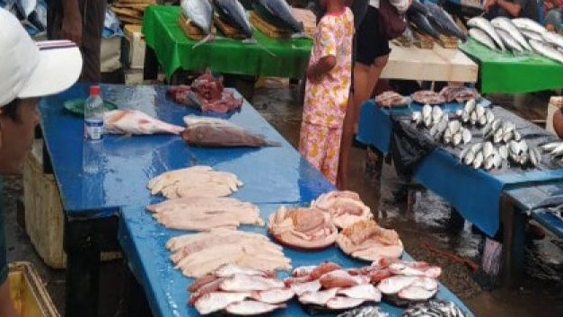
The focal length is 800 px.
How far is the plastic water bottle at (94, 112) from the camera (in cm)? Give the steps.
Opposite edges: (97, 84), (92, 140)
True size ≈ 31.5 cm
Size in the image = √((97 − 92)² + (140 − 84)²) = 56 px
Depth = focal length × true size / size in the image = 800 × 31.5 / 56 = 450.0 cm
